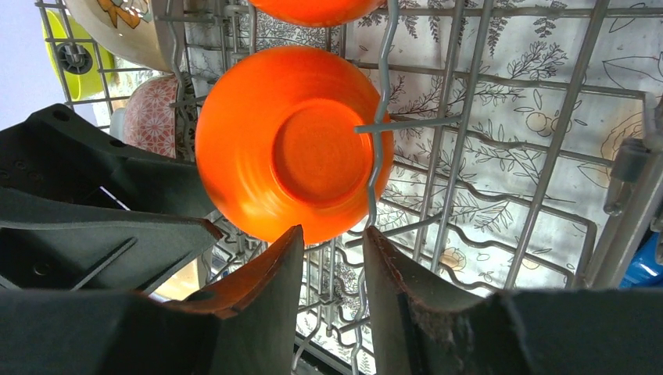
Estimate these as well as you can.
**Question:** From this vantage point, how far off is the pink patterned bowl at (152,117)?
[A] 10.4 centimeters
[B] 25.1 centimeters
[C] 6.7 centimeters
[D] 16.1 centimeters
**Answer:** B

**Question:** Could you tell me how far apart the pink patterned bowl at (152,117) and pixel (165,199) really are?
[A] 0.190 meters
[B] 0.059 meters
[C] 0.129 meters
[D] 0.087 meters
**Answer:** D

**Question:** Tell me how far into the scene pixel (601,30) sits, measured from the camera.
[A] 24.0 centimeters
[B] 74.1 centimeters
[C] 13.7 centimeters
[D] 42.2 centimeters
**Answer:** C

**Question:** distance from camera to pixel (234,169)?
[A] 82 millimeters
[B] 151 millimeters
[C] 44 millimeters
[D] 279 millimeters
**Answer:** B

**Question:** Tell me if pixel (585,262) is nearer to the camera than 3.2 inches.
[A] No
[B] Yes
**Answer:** A

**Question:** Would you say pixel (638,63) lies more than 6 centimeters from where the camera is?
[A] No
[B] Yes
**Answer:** B

